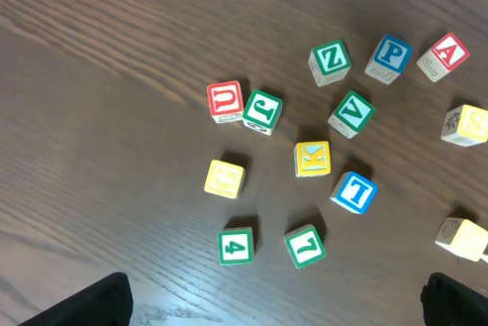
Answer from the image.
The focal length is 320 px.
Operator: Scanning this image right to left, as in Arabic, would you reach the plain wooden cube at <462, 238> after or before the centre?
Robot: before
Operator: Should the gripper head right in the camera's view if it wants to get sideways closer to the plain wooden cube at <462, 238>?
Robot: yes
